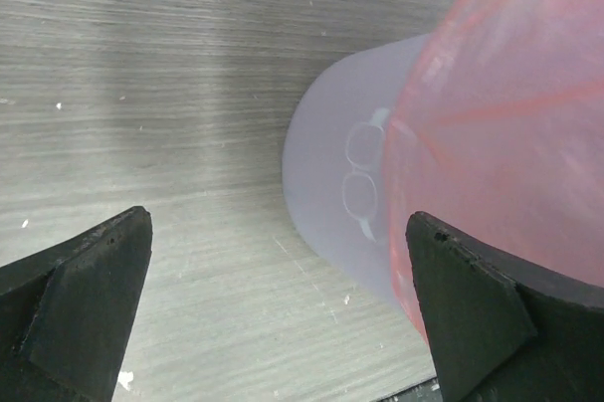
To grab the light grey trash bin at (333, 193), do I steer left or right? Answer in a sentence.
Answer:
Relative to my fingers, the light grey trash bin at (333, 193) is on my right.
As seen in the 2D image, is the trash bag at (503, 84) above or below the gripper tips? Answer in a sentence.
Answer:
In the 2D image, the trash bag at (503, 84) is above the gripper tips.
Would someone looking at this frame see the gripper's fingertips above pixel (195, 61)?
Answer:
No.
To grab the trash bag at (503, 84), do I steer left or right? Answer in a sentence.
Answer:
Relative to my fingers, the trash bag at (503, 84) is on my right.
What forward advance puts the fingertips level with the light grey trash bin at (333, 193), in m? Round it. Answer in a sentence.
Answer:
Ignoring sideways offset, the light grey trash bin at (333, 193) is ahead of the fingertips along the approach axis by 0.08 m.
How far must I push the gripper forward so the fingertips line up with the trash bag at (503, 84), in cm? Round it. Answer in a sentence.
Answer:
The approach-axis offset between the TCP and the trash bag at (503, 84) is 3 cm.
